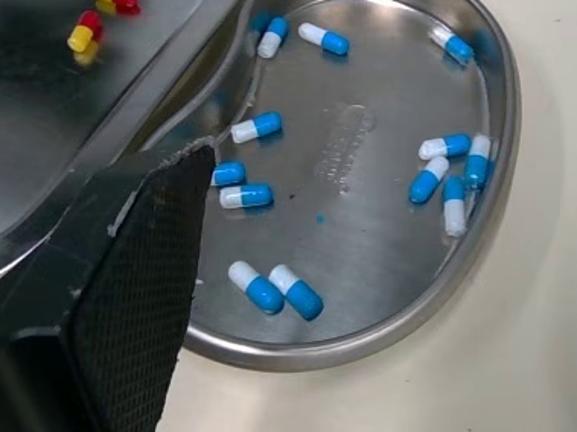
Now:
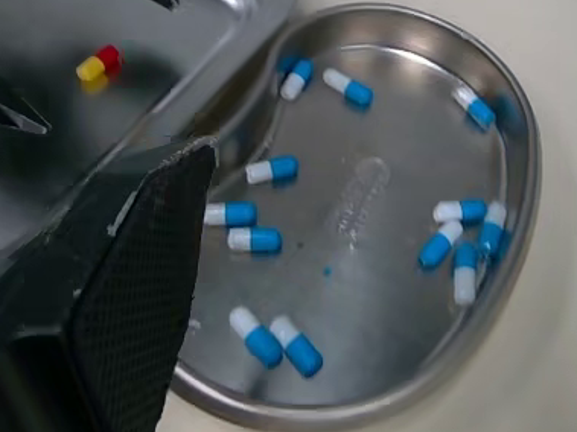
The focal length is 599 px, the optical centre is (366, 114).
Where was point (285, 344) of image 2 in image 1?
[285, 291]
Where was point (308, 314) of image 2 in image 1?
[305, 260]
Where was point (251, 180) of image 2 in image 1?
[237, 139]
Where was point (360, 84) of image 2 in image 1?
[336, 34]
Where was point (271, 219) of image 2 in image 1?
[261, 175]
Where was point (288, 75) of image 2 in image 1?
[264, 34]
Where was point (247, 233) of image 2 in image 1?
[238, 191]
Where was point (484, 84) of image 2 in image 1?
[460, 21]
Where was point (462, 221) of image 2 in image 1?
[447, 156]
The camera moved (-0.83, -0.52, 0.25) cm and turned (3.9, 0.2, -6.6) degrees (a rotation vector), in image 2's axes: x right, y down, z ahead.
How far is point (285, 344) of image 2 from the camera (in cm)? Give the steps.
Match in image 1: (285, 291)
Lens distortion: small
With the camera's turn undone = (285, 291) rotated by (-3.9, -0.2, 6.6) degrees = (258, 325)
Disparity in x = 258 - 285 = -27 px
Pixels from centre = 258 - 366 = -108 px
Depth = (focal length * move right - pixels from centre * move ahead) / disparity = (599 * (-0.83) - (-108) * 0.25) / (-27) = (-497.17 - (-27)) / (-27) = -470.17 / (-27) = 17.4 cm
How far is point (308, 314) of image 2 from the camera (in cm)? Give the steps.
Match in image 1: (305, 260)
Lens distortion: small
With the camera's turn undone = (305, 260) rotated by (-3.9, -0.2, 6.6) degrees = (283, 296)
Disparity in x = 283 - 308 = -25 px
Pixels from centre = 283 - 366 = -83 px
Depth = (focal length * move right - pixels from centre * move ahead) / disparity = (599 * (-0.83) - (-83) * 0.25) / (-25) = (-497.17 - (-20.75)) / (-25) = -476.42 / (-25) = 19.1 cm
